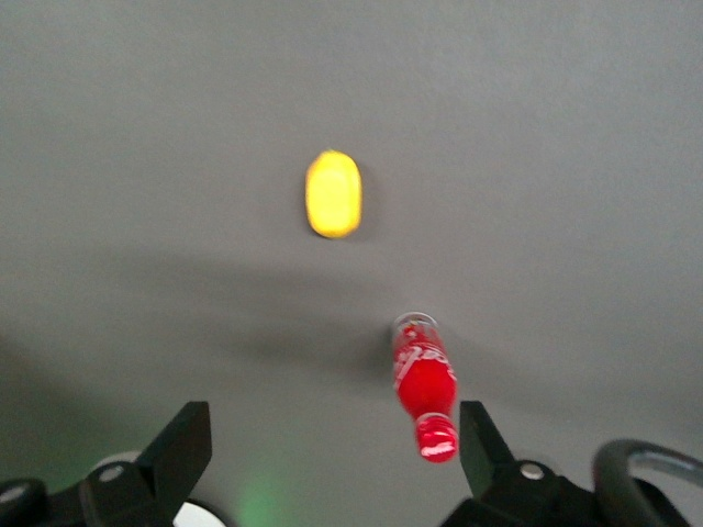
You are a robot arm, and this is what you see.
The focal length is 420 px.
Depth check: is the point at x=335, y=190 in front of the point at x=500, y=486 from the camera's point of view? no
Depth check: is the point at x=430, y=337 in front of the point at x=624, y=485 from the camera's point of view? no
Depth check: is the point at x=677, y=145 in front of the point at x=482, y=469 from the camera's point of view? no
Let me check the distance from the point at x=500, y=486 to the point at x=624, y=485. Somewhere around 2.5 cm.
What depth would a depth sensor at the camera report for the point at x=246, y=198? Looks like 42.7 cm.
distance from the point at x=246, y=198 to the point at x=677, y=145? That's roughly 42.5 cm.
